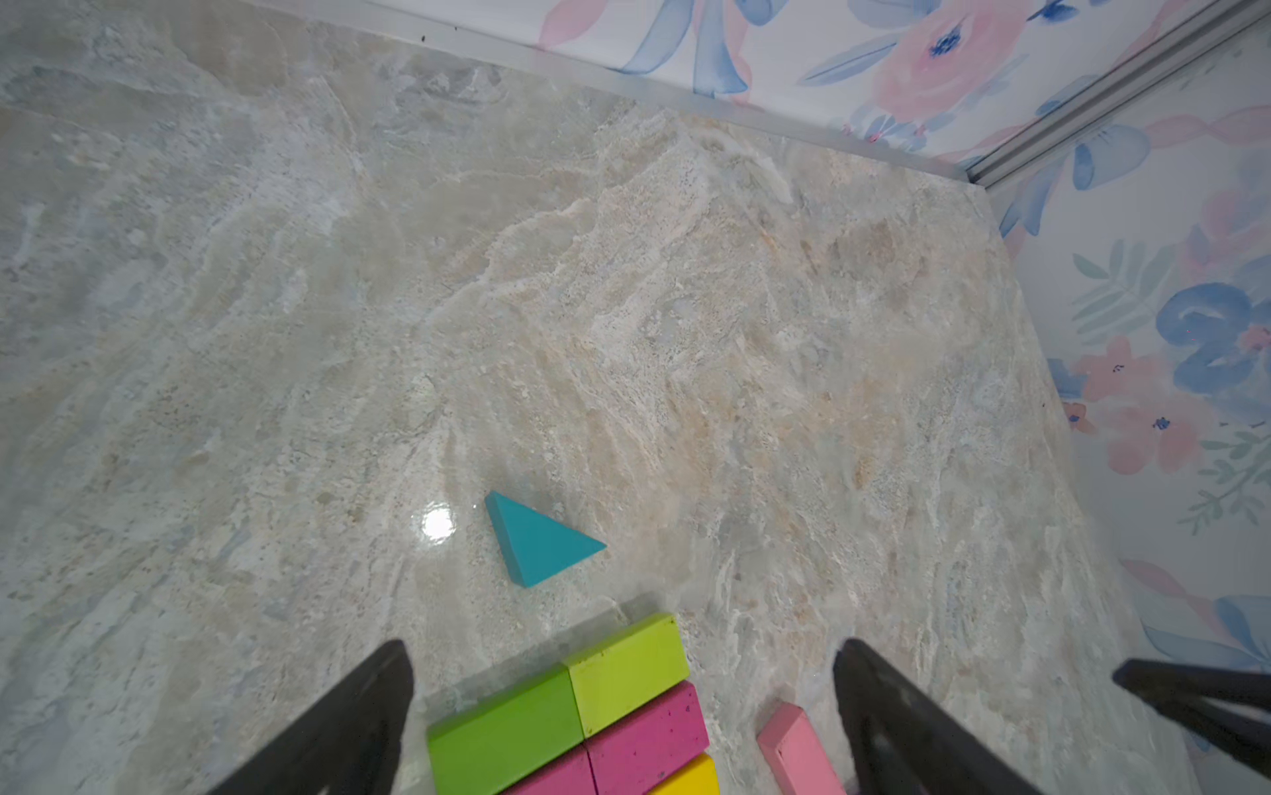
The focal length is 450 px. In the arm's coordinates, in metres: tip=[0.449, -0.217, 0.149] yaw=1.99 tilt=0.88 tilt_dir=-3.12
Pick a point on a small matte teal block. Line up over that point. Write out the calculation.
Small matte teal block: pixel (540, 544)
Going straight down, the gripper lands at: (507, 604)
Error right in the image ≈ 0.008 m
Error up in the image ≈ 0.025 m
Image right, in the arm's axes = (cos(yaw), sin(yaw)) = (cos(1.99), sin(1.99)) = (-0.407, 0.913)
Image up, in the arm's axes = (-sin(yaw), cos(yaw)) = (-0.913, -0.407)
Move = error right × image right + error up × image up = 0.008 × (-0.407, 0.913) + 0.025 × (-0.913, -0.407) = (-0.026, -0.003) m
New position = tip + move = (0.449, -0.217) + (-0.026, -0.003) = (0.423, -0.220) m
Distance to move = √((-0.026)² + (-0.003)²) = 0.026 m
Lined up already (within 0.02 m)? 0.026 ≥ 0.02, so no
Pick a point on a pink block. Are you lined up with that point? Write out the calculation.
Pink block: pixel (655, 741)
Going straight down, the gripper lands at: (507, 604)
Error right in the image ≈ 0.072 m
Error up in the image ≈ -0.057 m
Image right, in the arm's axes = (cos(yaw), sin(yaw)) = (cos(1.99), sin(1.99)) = (-0.407, 0.913)
Image up, in the arm's axes = (-sin(yaw), cos(yaw)) = (-0.913, -0.407)
Move = error right × image right + error up × image up = 0.072 × (-0.407, 0.913) + (-0.057) × (-0.913, -0.407) = (0.023, 0.089) m
New position = tip + move = (0.449, -0.217) + (0.023, 0.089) = (0.472, -0.128) m
Distance to move = √(0.023² + 0.089²) = 0.092 m
Lined up (within 0.02 m)? 0.092 ≥ 0.02, so no
